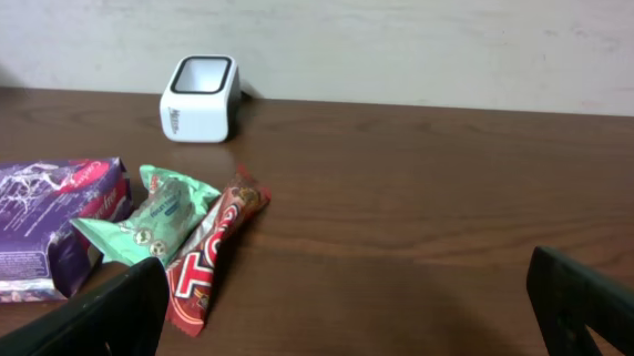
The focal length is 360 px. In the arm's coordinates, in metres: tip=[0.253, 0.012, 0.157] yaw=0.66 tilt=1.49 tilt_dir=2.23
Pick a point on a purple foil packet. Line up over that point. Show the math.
Purple foil packet: at (43, 191)
Spot straight below the gripper: below the image
Offset right in the image ≈ -0.245 m
Offset up in the image ≈ 0.175 m
Image right, in the arm's axes = (cos(yaw), sin(yaw)) = (cos(0.66), sin(0.66)) = (0.790, 0.613)
Image up, in the arm's axes = (-sin(yaw), cos(yaw)) = (-0.613, 0.790)
Move = offset right × image right + offset up × image up = -0.245 × (0.790, 0.613) + 0.175 × (-0.613, 0.790) = (-0.301, -0.012) m
New position = tip + move = (0.253, 0.012) + (-0.301, -0.012) = (-0.048, 0.000) m
Length of the move = √((-0.301)² + (-0.012)²) = 0.301 m
Lined up before moving (within 0.02 m)? 0.301 ≥ 0.02, so no
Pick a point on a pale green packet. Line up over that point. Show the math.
Pale green packet: at (151, 233)
Spot straight below the gripper: below the image
Offset right in the image ≈ -0.149 m
Offset up in the image ≈ 0.149 m
Image right, in the arm's axes = (cos(yaw), sin(yaw)) = (cos(0.66), sin(0.66)) = (0.790, 0.613)
Image up, in the arm's axes = (-sin(yaw), cos(yaw)) = (-0.613, 0.790)
Move = offset right × image right + offset up × image up = -0.149 × (0.790, 0.613) + 0.149 × (-0.613, 0.790) = (-0.209, 0.026) m
New position = tip + move = (0.253, 0.012) + (-0.209, 0.026) = (0.044, 0.038) m
Length of the move = √((-0.209)² + 0.026²) = 0.211 m
Lined up before moving (within 0.02 m)? 0.211 ≥ 0.02, so no
